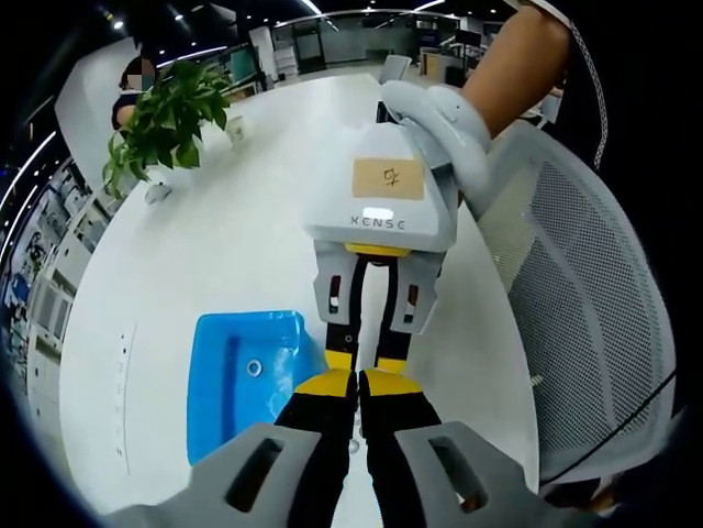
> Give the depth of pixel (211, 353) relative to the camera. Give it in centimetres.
around 19.8 cm
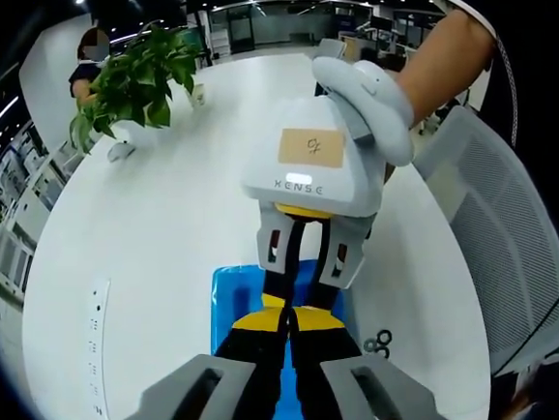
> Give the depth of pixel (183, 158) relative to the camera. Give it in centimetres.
around 41.3 cm
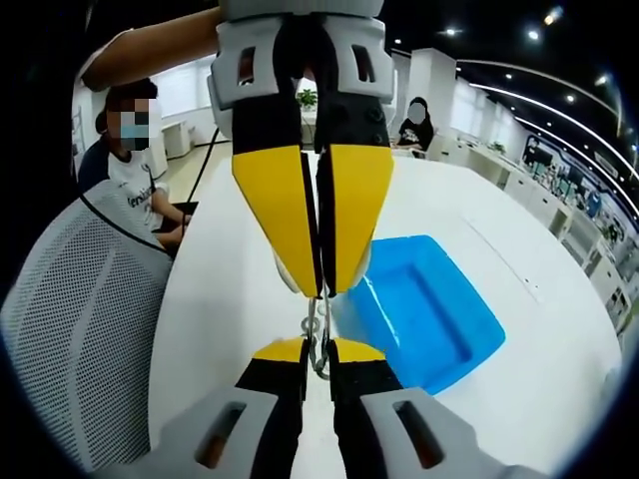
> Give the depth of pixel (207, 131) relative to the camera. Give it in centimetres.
around 336.8 cm
